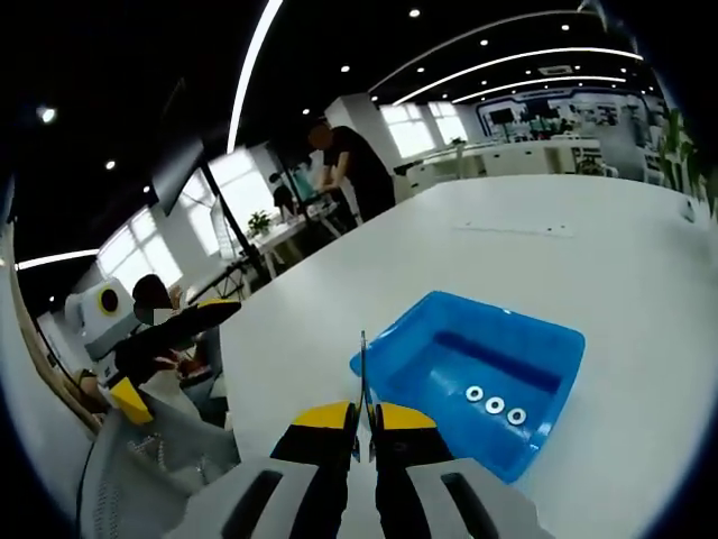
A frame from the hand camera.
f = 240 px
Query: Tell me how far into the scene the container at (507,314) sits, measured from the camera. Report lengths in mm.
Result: 171 millimetres.
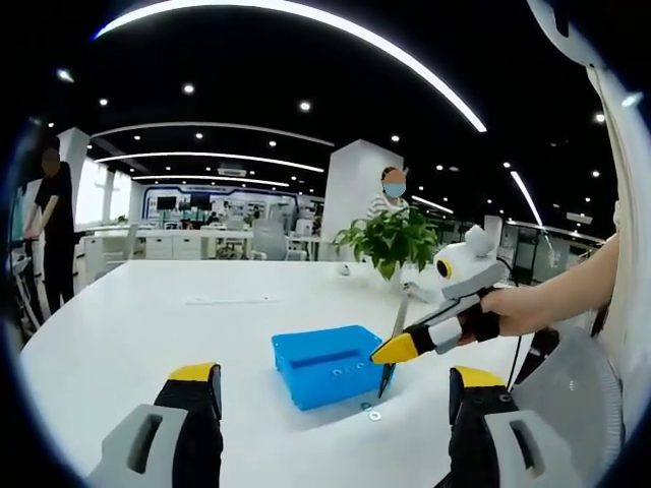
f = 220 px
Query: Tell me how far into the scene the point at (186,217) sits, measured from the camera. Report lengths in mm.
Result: 4153 millimetres.
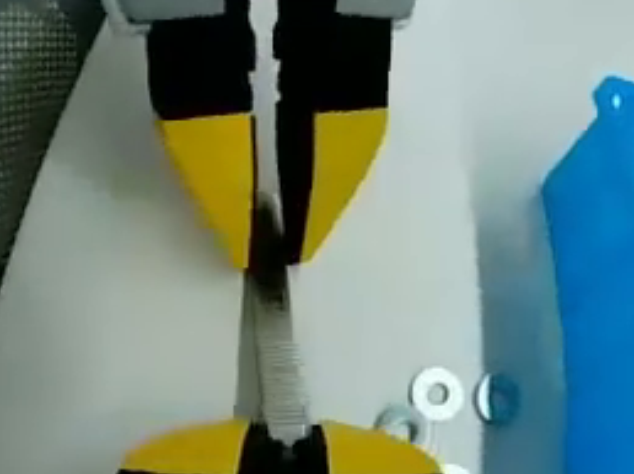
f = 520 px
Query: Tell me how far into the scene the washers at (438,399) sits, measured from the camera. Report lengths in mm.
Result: 142 millimetres.
